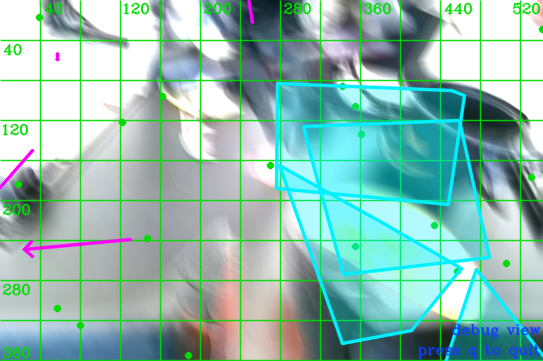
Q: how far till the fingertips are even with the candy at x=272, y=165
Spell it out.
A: Six inches
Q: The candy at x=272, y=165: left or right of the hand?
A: Right
